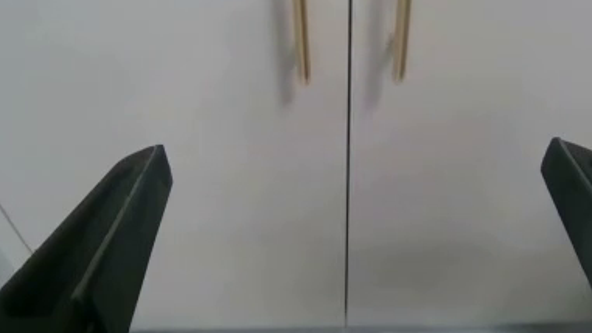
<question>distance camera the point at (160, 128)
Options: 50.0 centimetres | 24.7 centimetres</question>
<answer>50.0 centimetres</answer>
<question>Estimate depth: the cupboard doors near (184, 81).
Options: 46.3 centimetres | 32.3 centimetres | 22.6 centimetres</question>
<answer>46.3 centimetres</answer>
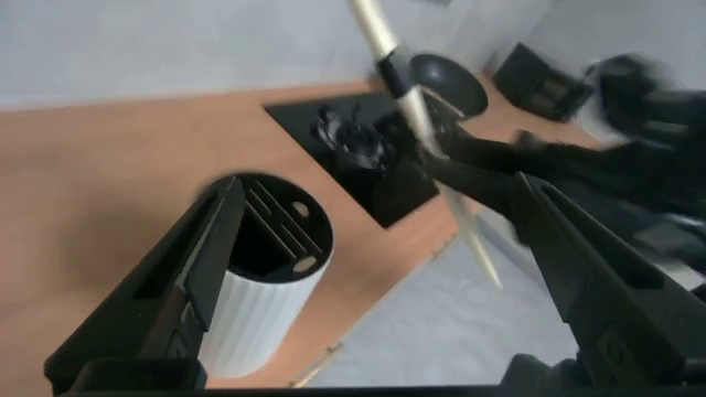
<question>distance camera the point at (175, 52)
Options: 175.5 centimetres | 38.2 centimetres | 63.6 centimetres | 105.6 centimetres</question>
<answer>63.6 centimetres</answer>
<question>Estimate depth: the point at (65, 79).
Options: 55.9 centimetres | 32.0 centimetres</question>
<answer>55.9 centimetres</answer>
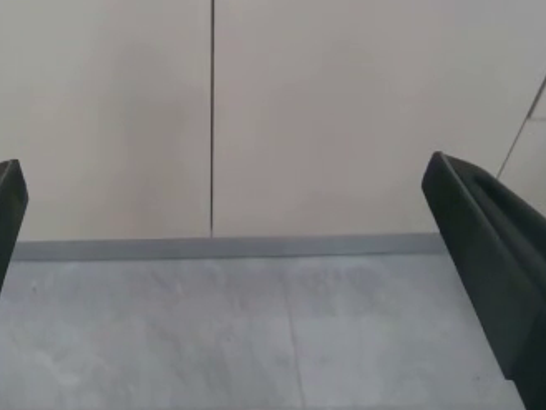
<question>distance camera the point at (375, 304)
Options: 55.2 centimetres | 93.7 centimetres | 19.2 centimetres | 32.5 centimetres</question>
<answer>93.7 centimetres</answer>
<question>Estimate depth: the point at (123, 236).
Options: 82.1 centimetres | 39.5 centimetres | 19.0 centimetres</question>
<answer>82.1 centimetres</answer>
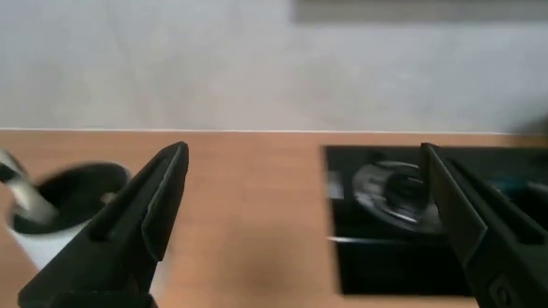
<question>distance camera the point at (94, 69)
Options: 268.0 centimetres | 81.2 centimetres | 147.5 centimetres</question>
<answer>81.2 centimetres</answer>
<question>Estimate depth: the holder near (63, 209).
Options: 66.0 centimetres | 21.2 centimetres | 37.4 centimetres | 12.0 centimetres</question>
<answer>37.4 centimetres</answer>
